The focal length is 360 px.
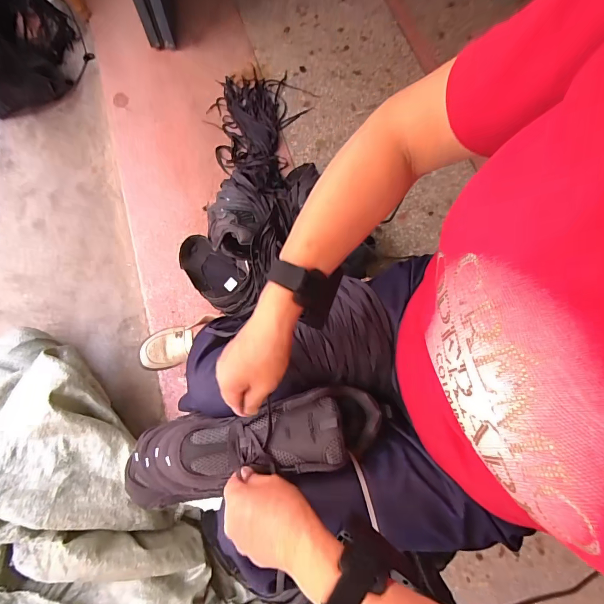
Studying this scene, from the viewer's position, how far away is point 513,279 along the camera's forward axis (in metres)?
0.183

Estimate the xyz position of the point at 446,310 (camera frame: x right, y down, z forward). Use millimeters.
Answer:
(96, 6, 237)

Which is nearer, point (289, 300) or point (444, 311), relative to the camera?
point (444, 311)

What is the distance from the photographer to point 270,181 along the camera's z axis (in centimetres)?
101.6

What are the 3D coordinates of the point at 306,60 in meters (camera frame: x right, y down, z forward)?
(0.017, -0.831, 1.227)

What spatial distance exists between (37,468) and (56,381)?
0.511 feet

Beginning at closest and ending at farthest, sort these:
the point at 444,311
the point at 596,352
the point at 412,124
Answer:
the point at 596,352
the point at 444,311
the point at 412,124

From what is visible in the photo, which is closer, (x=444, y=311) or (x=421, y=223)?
(x=444, y=311)

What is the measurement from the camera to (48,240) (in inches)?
40.12

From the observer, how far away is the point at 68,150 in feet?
3.618

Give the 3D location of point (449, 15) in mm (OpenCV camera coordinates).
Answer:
(565, -1095, 1360)

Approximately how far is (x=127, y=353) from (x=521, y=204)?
0.941 meters

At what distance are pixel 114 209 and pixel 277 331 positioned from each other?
3.019 feet

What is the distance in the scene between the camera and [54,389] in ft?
2.276

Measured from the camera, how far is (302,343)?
43.0cm

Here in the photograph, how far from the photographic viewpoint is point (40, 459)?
2.176ft

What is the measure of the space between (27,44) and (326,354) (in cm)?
142.5

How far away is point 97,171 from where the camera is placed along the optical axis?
3.550 feet

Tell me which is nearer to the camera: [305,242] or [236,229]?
[305,242]

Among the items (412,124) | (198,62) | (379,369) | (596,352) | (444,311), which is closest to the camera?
(596,352)

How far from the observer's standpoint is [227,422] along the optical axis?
0.430 m

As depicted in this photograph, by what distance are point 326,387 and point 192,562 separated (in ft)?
1.658

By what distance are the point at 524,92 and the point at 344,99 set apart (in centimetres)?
113.3
